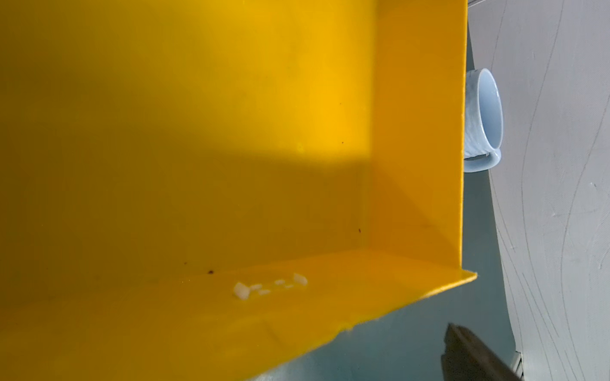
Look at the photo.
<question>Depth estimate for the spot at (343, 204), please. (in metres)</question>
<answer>Approximately 0.167 metres.</answer>
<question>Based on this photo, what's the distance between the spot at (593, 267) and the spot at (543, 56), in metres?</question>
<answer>The distance is about 0.369 metres.</answer>
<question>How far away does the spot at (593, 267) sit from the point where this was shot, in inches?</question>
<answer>The spot at (593, 267) sits about 18.5 inches away.</answer>
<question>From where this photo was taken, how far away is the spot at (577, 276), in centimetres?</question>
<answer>49.0 centimetres.</answer>
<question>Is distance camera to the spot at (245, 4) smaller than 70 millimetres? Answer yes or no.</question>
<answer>no</answer>
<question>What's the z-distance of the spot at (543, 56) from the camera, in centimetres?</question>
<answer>About 48.0 centimetres.</answer>
